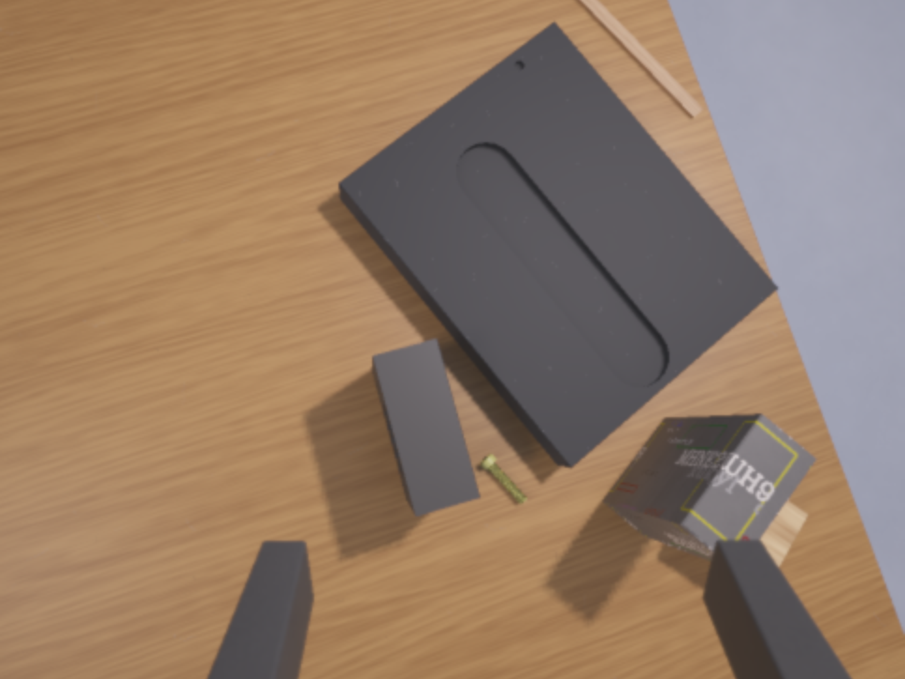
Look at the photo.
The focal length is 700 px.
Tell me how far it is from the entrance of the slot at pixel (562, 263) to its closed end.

0.6 centimeters.

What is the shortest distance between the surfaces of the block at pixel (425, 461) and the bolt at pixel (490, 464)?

1.5 centimeters.

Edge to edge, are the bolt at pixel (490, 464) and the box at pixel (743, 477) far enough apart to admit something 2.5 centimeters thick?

Yes.

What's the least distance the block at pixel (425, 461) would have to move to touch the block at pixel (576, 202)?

2.1 centimeters.

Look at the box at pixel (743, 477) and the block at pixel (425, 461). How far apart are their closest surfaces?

8.6 centimeters.

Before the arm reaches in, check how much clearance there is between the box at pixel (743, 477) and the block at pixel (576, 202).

2.0 centimeters.

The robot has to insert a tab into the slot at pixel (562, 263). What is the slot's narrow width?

3.7 centimeters.

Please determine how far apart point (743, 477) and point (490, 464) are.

13.9 centimeters.

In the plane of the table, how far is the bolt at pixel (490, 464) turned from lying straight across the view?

47°.

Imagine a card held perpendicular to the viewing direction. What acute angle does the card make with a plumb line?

80°.

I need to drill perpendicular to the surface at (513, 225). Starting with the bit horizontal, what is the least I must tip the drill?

90°.

